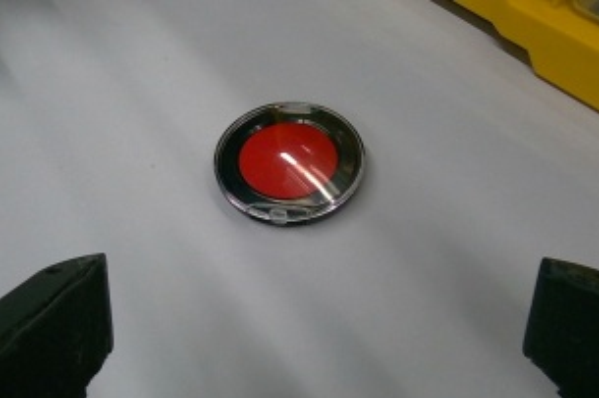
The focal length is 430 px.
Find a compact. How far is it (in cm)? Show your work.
Location: (291, 149)
Endpoints: (215, 163), (362, 163)
Apparent span = 362 - 215 = 147 px
Physical span: about 6.1 cm
Distance from the camera = focal length * physical span / apparent span = 430 * 6.1 / 147 = 17.8 cm
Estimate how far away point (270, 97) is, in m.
0.208
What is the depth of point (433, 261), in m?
0.157
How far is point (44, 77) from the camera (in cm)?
22.9
